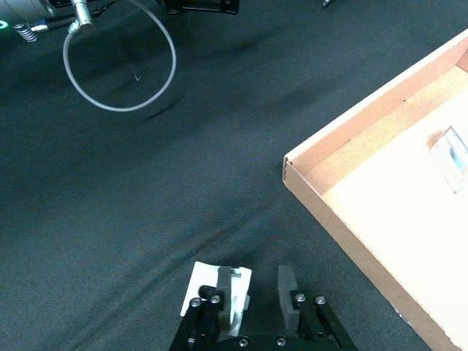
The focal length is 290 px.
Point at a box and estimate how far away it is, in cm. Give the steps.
Pixel: (366, 175)
Opposite edges: (290, 190), (452, 190)
Apparent size = 452 - 290 = 162 px
True size ~ 11.8 cm
Depth = focal length * true size / apparent size = 290 * 11.8 / 162 = 21.1 cm
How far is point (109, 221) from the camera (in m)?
0.223
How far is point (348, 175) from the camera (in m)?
0.221
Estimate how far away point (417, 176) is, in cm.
21.6
